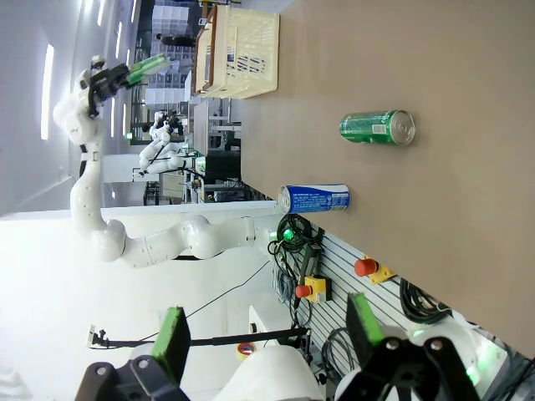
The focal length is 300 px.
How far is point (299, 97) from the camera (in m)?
0.74
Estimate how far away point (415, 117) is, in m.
0.40
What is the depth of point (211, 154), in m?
2.83
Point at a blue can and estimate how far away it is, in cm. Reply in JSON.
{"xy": [313, 200], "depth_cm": 54.4}
